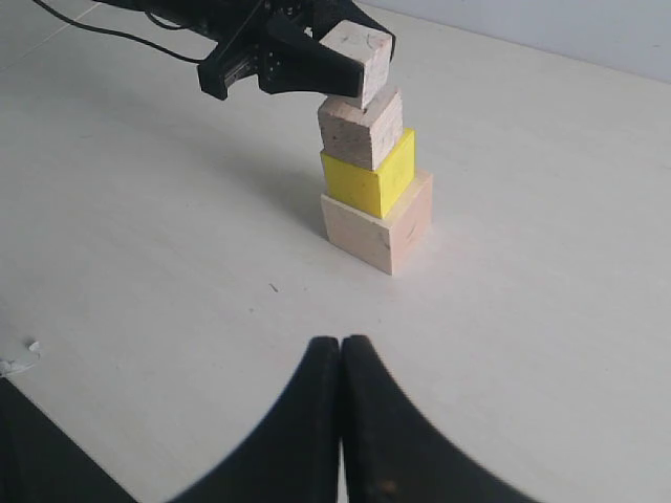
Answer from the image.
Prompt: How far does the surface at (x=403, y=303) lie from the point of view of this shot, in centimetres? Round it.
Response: That's 50 cm.

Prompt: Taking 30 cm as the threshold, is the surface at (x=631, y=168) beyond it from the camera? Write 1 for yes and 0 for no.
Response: 1

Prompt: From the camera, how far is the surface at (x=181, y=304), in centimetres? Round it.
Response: Its depth is about 53 cm.

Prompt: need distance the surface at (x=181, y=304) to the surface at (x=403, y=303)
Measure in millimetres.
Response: ~226 mm

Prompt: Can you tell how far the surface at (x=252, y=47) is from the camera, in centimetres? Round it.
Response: 36 cm or so.

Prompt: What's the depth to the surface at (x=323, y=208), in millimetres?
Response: Approximately 507 mm.

